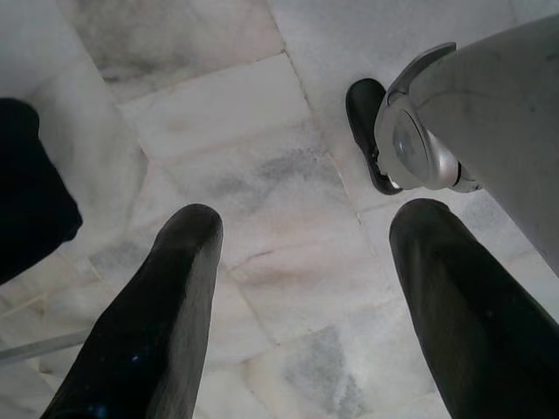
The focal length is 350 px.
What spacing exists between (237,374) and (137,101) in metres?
0.596

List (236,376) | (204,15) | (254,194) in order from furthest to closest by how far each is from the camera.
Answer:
(236,376) > (254,194) > (204,15)

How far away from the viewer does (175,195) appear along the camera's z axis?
0.620 meters

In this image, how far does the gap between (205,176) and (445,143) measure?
1.557 ft

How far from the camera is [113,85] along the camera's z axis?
567 millimetres

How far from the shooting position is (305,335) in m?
0.725

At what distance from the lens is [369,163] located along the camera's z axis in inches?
22.82

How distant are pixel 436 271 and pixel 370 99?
1.735 ft

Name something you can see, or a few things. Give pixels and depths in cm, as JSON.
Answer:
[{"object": "marble floor", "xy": [263, 175], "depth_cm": 61.8}]

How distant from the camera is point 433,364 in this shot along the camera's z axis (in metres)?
0.082

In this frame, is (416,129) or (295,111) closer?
(416,129)

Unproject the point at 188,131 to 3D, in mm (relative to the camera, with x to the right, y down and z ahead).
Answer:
(-157, -140, 589)

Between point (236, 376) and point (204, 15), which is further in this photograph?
point (236, 376)

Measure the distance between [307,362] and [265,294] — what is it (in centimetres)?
19.0

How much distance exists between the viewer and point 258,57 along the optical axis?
1.792 feet

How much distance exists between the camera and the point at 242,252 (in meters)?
0.669

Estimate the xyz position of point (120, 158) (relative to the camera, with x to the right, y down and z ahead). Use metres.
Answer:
(-0.281, -0.096, 0.604)

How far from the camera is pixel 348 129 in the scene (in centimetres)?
58.8
